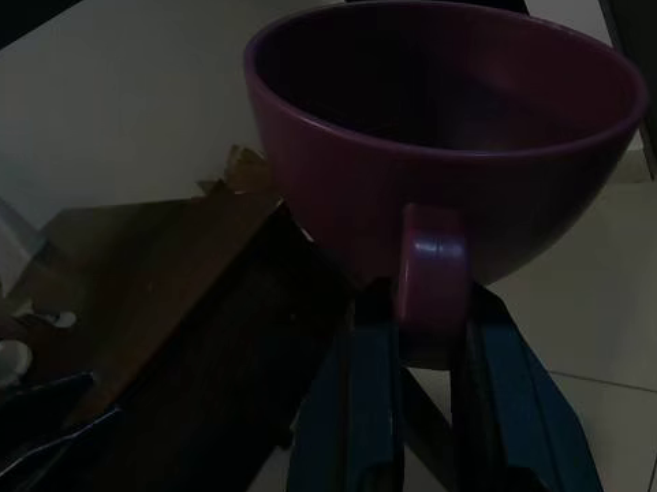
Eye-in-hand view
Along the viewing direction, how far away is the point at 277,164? I'd say 11.7 cm.
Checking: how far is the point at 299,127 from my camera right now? The point at 299,127 sits about 9.9 cm away.
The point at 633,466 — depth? It's 78.5 cm away.
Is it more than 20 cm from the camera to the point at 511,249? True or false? false
